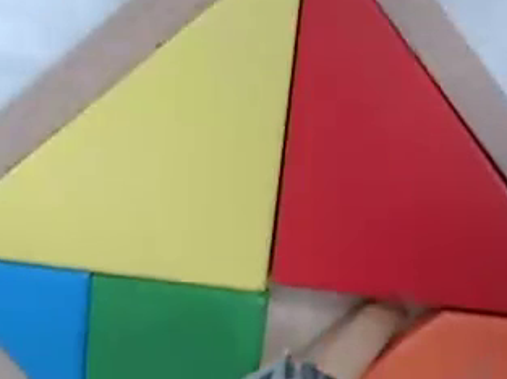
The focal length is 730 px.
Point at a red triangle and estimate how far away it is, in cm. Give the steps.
Pixel: (386, 175)
Edges: (273, 261), (463, 123)
Apparent span = sqrt((463 - 273)**2 + (261 - 123)**2) = 235 px
Real span ~ 4.7 cm
Depth = focal length * real span / apparent span = 730 * 4.7 / 235 = 14.6 cm
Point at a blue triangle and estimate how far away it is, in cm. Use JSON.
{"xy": [20, 323], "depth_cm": 15.1}
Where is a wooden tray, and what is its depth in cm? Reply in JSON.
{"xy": [86, 68], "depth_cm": 14.5}
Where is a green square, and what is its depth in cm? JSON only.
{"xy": [167, 352], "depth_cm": 15.2}
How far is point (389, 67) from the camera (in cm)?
14.2
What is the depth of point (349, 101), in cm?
14.3
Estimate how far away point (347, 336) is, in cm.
15.3
